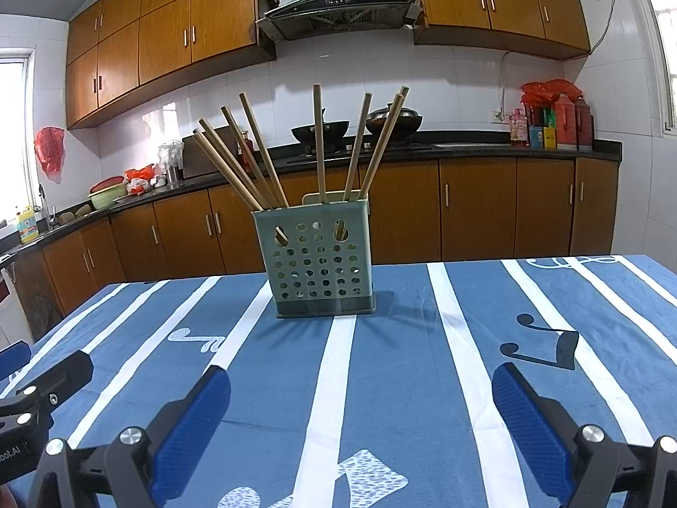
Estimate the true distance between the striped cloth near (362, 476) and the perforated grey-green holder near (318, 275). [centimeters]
approx. 23.8 cm
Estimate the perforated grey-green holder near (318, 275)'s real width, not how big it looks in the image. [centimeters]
approx. 12.6 cm
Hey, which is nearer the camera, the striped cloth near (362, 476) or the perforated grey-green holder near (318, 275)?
the striped cloth
